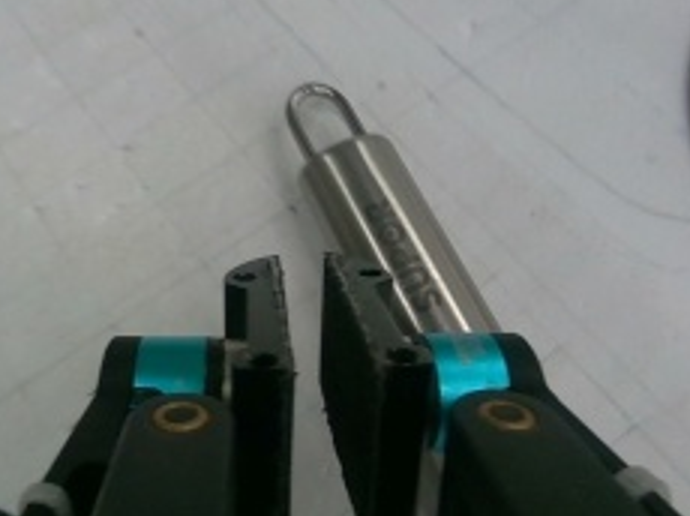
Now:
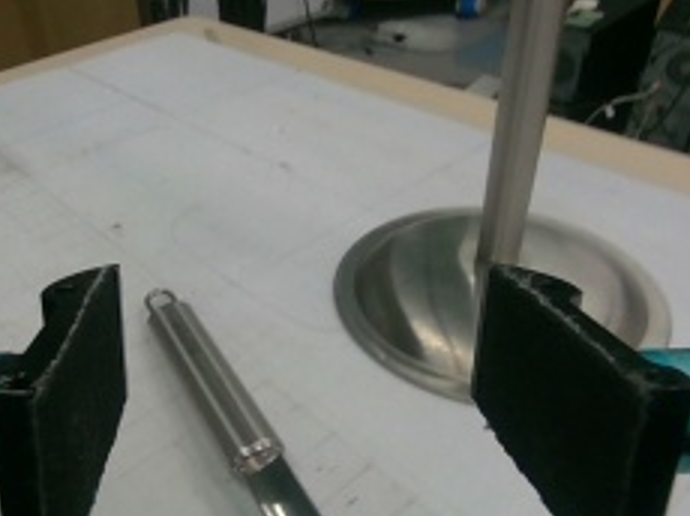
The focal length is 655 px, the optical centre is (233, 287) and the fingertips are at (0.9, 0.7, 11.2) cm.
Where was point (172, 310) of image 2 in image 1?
[353, 156]
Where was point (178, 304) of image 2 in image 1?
[365, 140]
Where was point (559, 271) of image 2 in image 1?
out of view
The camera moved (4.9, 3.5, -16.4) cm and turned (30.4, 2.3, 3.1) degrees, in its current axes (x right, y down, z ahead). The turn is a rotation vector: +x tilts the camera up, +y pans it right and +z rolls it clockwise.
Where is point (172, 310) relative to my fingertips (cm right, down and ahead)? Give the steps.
In image 1: (353, 156)
Lens distortion: small
With the camera's turn undone = (353, 156) rotated by (-30.4, -2.3, -3.1) degrees = (331, 507)
Parallax in y = 507 - 310 = 197 px
Pixels from centre = 507 - 287 = 220 px
Depth = (focal length * move down - pixels from centre * move ahead) / parallax = (655 * 3.5 - 220 * (-16.4)) / 197 = (2292.5 - (-3608)) / 197 = 5900.5 / 197 = 30.0 cm
Right of the camera = (x - centre x) * depth / focal length = (172 - 233) * 30.0 / 655 = -2.8 cm
Down from the camera = (y - centre y) * depth / focal length = (310 - 287) * 30.0 / 655 = 1.1 cm
Offset = (right, down, depth) - fingertips = (-2.8, 1.1, 30.0) - (0.9, 0.7, 11.2) = (-3.7, 0.4, 18.8) cm
Would closing now pinch that exact spot? no
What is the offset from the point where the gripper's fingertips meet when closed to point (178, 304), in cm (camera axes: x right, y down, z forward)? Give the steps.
In image 1: (365, 140)
Lens distortion: small
With the camera's turn undone = (365, 140) rotated by (-30.4, -2.3, -3.1) degrees = (341, 490)
Parallax in y = 490 - 304 = 186 px
Pixels from centre = 490 - 287 = 203 px
Depth = (focal length * move down - pixels from centre * move ahead) / parallax = (655 * 3.5 - 203 * (-16.4)) / 186 = (2292.5 - (-3329.2)) / 186 = 5621.7 / 186 = 30.2 cm
Right of the camera = (x - centre x) * depth / focal length = (178 - 233) * 30.2 / 655 = -2.5 cm
Down from the camera = (y - centre y) * depth / focal length = (304 - 287) * 30.2 / 655 = 0.8 cm
Offset = (right, down, depth) - fingertips = (-2.5, 0.8, 30.2) - (0.9, 0.7, 11.2) = (-3.4, 0.1, 19.0) cm
Would closing now pinch that exact spot? no
